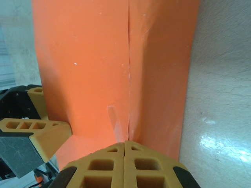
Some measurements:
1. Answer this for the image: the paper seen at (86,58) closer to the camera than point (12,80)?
yep
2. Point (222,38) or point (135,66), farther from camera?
point (222,38)
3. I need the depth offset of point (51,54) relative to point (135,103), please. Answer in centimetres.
approx. 5 cm
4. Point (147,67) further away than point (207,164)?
nope
